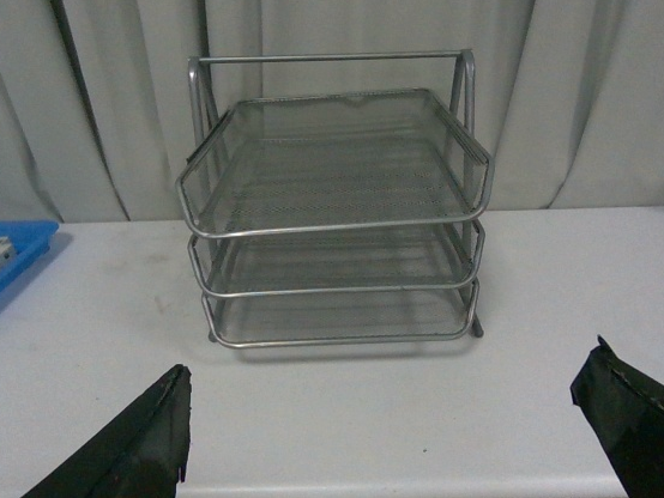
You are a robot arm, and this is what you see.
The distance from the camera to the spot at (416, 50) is 61.7 centimetres.
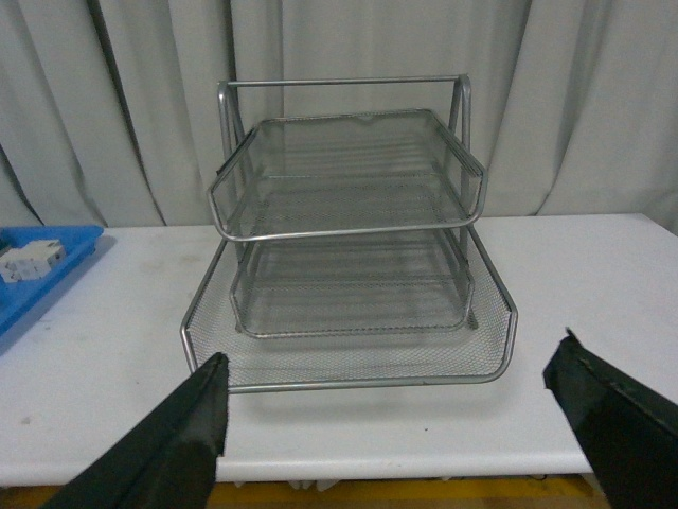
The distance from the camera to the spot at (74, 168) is 70.7 centimetres.
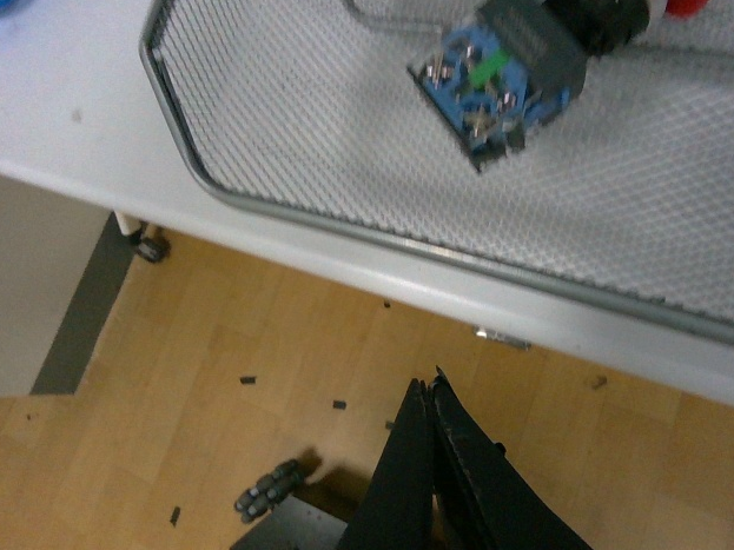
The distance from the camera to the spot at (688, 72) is 21.8 centimetres.
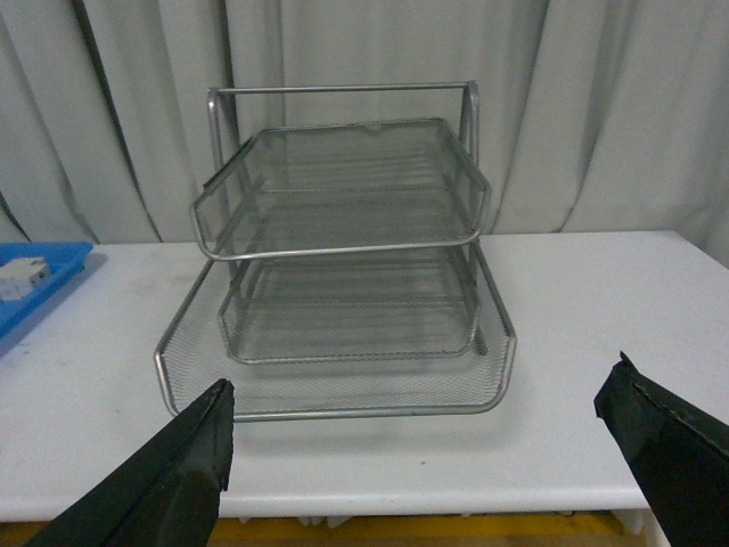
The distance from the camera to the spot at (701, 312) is 55.4 centimetres.
